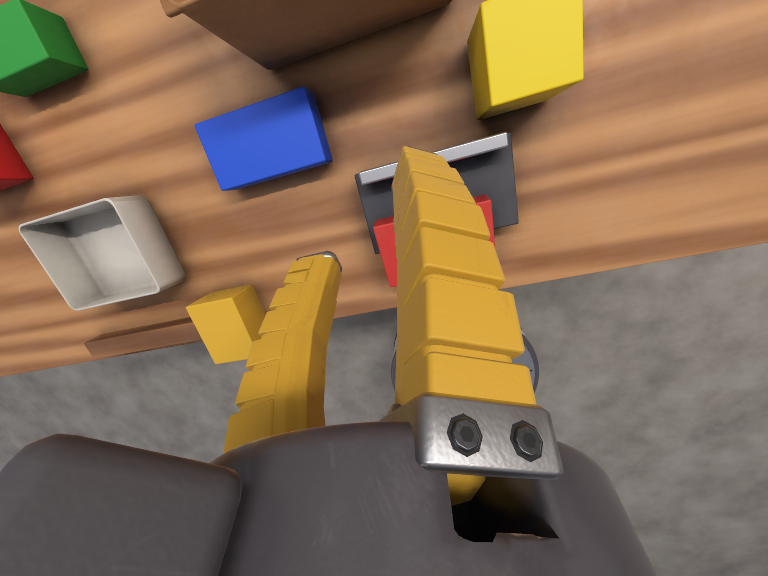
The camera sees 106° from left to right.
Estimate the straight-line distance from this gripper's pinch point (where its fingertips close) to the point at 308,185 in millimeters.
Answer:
252

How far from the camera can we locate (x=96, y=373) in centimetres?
172.2

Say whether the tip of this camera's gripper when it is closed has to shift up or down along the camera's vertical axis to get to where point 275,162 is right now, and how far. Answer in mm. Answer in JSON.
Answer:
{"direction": "up", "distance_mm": 118}

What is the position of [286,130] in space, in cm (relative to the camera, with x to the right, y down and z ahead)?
(-10.1, -16.3, 30.1)

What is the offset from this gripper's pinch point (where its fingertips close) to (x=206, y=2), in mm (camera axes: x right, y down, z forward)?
(-119, -169, 50)

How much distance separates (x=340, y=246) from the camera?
1.220 ft

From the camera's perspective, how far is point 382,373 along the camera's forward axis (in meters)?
1.48

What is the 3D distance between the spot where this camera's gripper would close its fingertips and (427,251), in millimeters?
85

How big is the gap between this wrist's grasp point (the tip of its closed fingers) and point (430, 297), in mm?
94

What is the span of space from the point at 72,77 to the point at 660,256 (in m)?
0.70

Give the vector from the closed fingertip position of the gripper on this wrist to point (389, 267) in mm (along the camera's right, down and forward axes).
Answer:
(3, -6, 185)

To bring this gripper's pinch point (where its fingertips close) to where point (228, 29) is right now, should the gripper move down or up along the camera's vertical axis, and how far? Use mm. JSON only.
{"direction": "up", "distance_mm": 181}

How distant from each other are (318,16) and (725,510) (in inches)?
105.78

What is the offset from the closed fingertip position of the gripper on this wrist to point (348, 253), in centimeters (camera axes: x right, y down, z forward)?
(-4.9, -2.7, 23.4)

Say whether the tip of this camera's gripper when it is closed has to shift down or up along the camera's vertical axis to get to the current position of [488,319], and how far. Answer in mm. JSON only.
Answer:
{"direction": "down", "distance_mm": 22}

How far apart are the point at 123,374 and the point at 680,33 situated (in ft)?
7.90

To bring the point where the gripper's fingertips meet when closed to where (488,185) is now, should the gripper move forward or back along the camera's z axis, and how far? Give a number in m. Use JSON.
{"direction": "forward", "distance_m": 0.158}

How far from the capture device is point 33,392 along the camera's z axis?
1.85 meters

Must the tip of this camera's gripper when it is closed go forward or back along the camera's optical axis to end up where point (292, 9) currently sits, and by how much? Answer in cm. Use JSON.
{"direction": "forward", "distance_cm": 7.9}

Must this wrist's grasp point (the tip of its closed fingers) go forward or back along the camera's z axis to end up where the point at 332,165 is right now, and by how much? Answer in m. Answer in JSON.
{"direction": "forward", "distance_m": 0.197}
